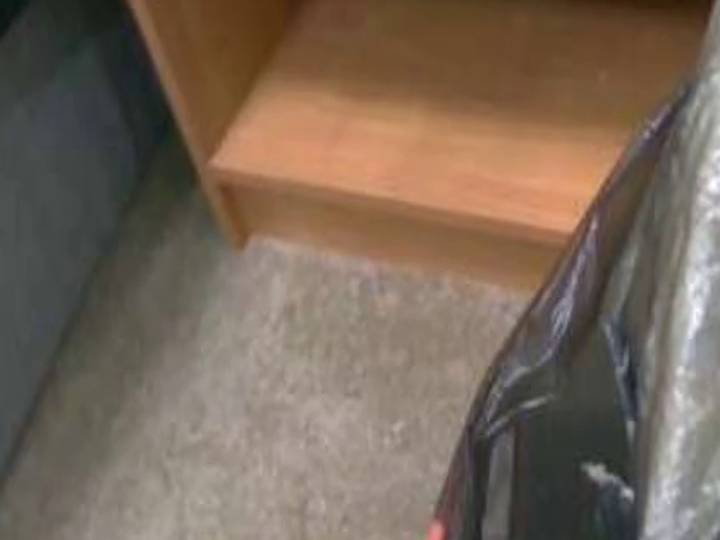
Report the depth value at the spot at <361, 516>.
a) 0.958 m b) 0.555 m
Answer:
b
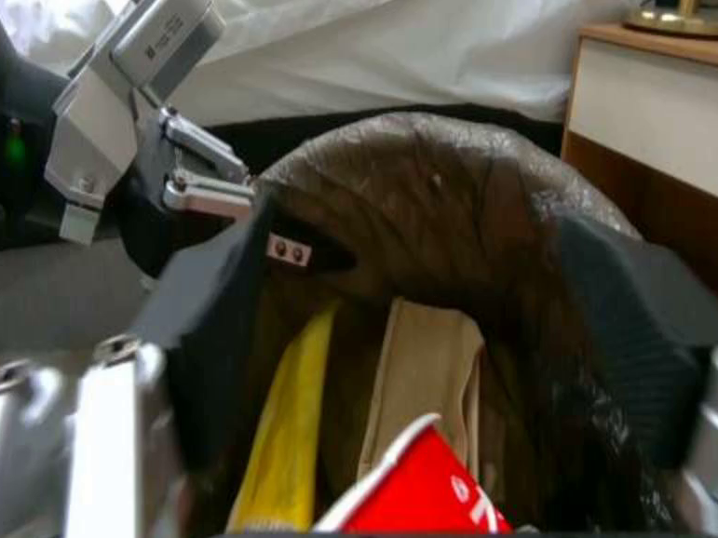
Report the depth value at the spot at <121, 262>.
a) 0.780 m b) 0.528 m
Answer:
a
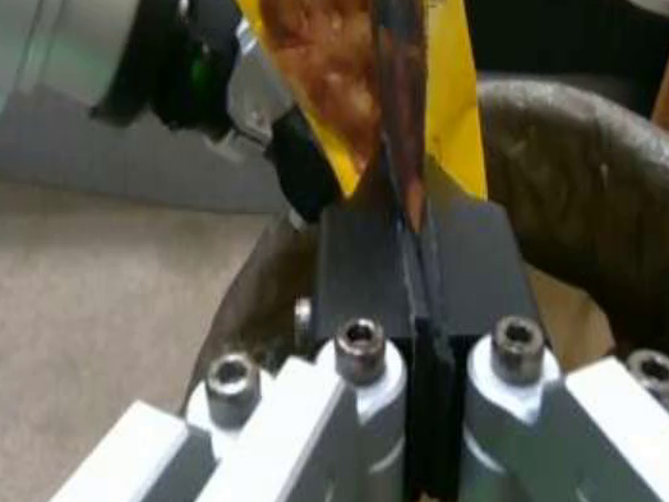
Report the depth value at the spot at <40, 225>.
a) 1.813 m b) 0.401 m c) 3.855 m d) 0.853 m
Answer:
d
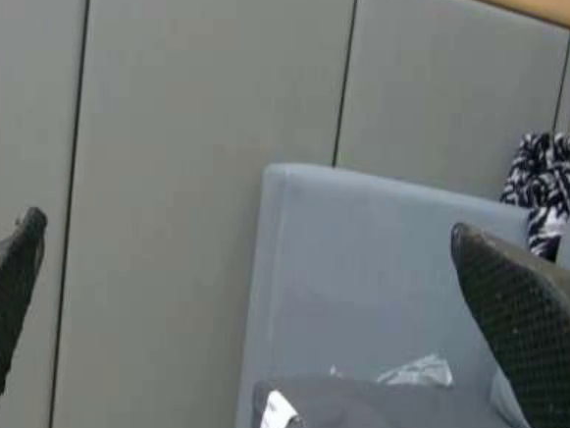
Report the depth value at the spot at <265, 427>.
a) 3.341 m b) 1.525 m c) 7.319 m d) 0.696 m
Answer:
d
